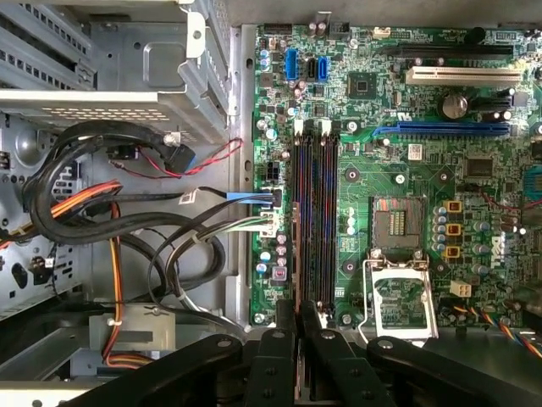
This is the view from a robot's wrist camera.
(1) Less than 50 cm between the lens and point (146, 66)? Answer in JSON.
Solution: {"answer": true}
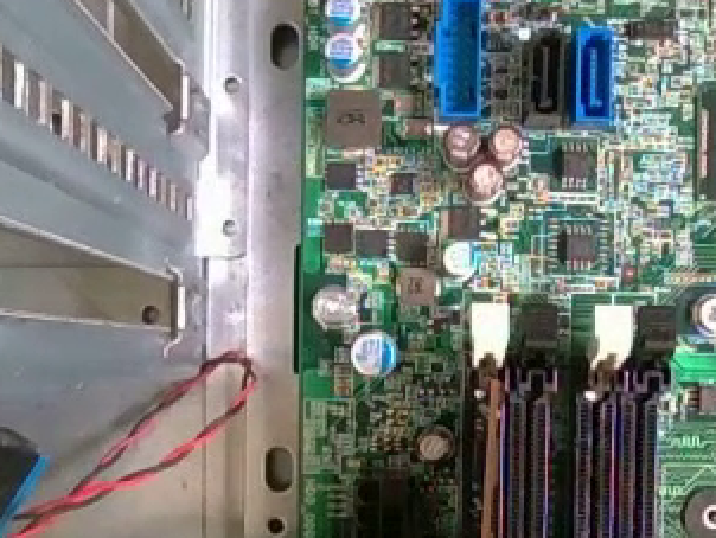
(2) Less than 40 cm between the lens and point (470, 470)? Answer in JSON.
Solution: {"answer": true}
